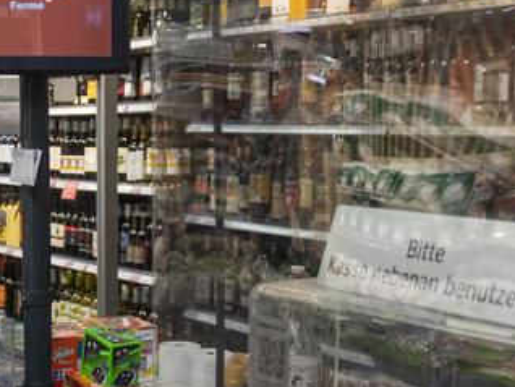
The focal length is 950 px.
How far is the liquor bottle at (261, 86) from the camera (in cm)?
150.0
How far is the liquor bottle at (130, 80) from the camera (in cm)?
556.6
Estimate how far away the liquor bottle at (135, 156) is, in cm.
556.6
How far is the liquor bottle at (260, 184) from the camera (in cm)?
149.3
